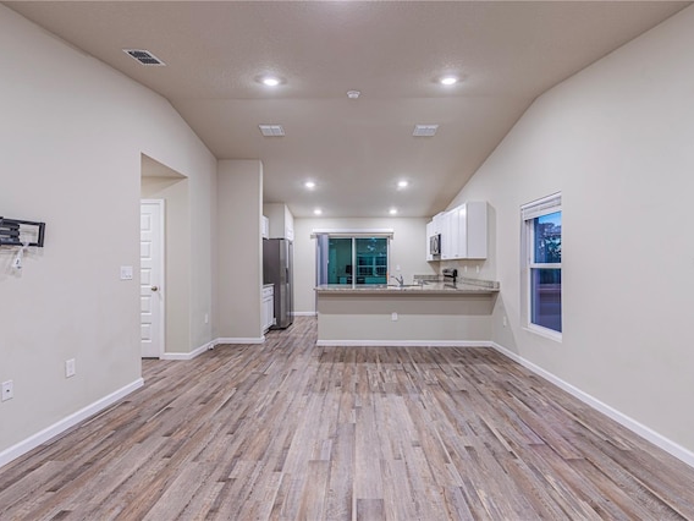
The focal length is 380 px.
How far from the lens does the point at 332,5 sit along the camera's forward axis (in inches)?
99.7

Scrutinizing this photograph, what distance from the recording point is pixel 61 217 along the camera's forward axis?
2.78m

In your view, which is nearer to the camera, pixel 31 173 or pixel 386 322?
pixel 31 173

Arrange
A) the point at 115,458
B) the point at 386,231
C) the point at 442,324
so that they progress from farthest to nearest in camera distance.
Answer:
1. the point at 386,231
2. the point at 442,324
3. the point at 115,458

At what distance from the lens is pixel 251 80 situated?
143 inches

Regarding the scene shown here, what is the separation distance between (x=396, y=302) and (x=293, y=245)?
161 inches

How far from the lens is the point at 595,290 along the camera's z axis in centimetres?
319

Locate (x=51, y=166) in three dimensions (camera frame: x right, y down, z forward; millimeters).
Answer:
(-2102, -666, 2691)

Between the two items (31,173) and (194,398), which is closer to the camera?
(31,173)

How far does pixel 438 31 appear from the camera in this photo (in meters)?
2.81

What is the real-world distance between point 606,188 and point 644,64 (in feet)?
2.92

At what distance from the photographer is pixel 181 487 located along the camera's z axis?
2.07 metres

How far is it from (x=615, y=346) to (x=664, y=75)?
1962mm

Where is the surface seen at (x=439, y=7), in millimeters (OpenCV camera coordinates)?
(620, -1697, 2541)

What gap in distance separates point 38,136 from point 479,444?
3659mm

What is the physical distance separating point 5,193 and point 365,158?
4.29 metres

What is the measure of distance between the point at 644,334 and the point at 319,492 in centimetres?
246

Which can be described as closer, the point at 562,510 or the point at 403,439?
the point at 562,510

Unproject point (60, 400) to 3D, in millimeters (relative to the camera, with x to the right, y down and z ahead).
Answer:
(-2093, 1022, 2760)

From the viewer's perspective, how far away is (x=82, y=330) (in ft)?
9.78

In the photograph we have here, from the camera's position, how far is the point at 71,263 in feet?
9.45

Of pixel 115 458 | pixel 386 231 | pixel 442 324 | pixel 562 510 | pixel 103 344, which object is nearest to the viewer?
pixel 562 510

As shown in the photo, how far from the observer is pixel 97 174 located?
313 cm
